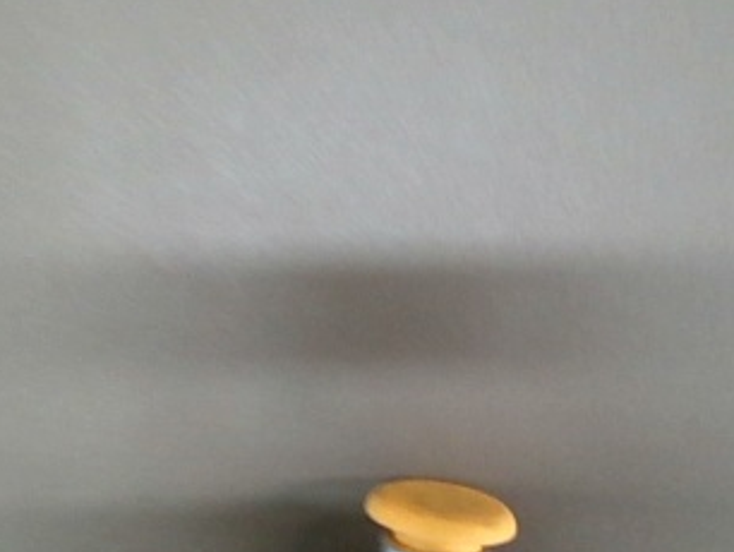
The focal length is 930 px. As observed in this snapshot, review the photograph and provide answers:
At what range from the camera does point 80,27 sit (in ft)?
0.82

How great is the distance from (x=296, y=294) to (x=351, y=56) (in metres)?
0.07

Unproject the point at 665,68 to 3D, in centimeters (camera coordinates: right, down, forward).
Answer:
(7.9, -5.5, 25.0)

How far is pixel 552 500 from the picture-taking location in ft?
0.85

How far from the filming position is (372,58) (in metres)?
0.25

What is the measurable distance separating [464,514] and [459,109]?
10.6 centimetres

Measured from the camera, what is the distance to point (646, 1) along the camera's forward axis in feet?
0.82

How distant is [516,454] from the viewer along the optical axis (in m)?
0.26

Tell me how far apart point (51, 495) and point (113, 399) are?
3.4cm

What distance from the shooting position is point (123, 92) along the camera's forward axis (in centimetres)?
25.3

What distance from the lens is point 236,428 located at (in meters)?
0.26

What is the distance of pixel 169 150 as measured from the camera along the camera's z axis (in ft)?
0.83

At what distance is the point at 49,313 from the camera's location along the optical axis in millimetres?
257

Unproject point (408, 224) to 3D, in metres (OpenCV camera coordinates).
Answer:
(0.011, -0.014, 0.254)

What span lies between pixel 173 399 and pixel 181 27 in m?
0.10

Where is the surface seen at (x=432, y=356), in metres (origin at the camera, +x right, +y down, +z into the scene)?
(0.018, 0.022, 0.256)

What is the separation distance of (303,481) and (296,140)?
0.310 ft

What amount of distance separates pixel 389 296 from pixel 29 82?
0.11m
